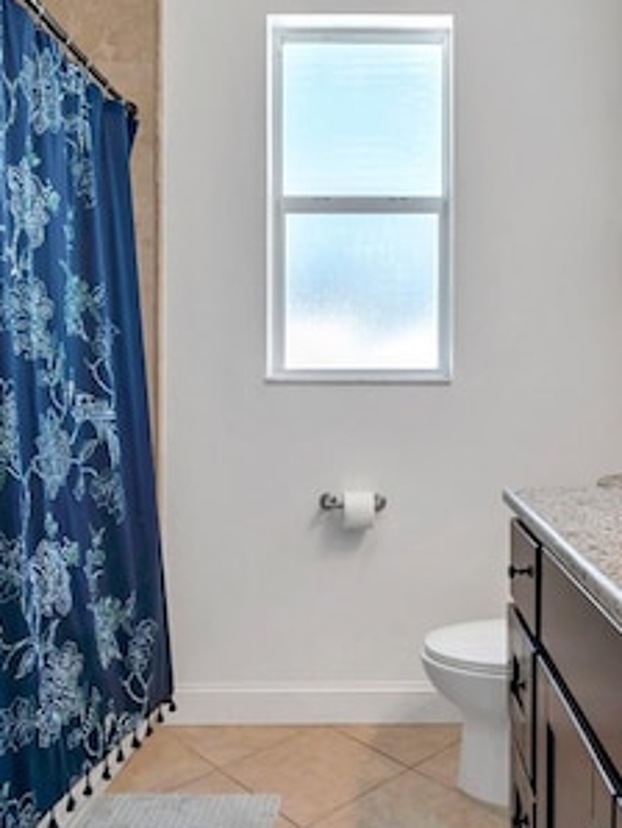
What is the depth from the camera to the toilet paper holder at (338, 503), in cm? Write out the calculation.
Opposite edges: (318, 502), (387, 502)
Real size across the view ~ 22.1 cm
Size in pixels = 387 - 318 = 69 px
Focal length ~ 700 px
Distance from the camera = focal length * real size / size in pixels = 700 * 22.1 / 69 = 224.2 cm
